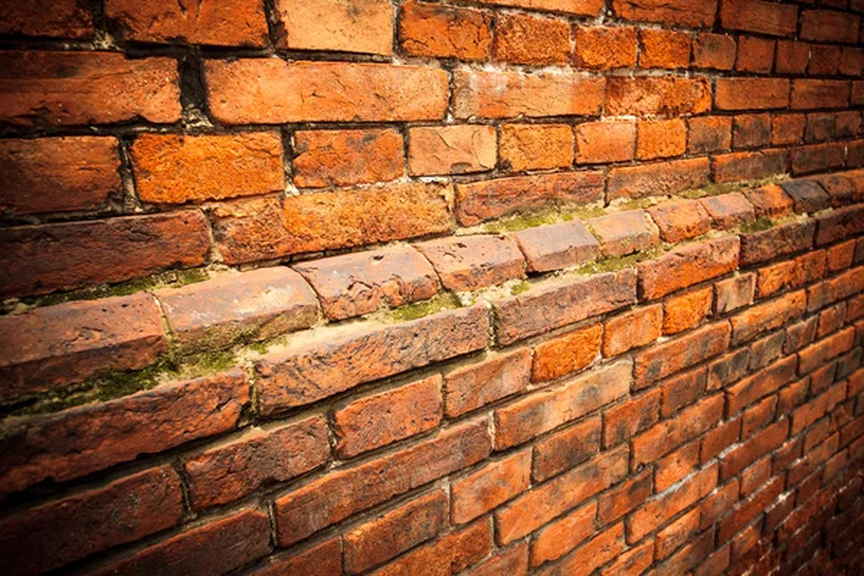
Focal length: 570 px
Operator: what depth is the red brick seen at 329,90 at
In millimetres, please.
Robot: Roughly 463 millimetres.
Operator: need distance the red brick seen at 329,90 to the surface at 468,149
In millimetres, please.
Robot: Around 145 millimetres, point to point.
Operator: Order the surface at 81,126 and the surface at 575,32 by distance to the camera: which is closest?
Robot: That's the surface at 81,126.
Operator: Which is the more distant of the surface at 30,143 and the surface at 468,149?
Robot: That would be the surface at 468,149.
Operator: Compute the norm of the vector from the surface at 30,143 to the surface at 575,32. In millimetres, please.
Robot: That's roughly 490 millimetres.
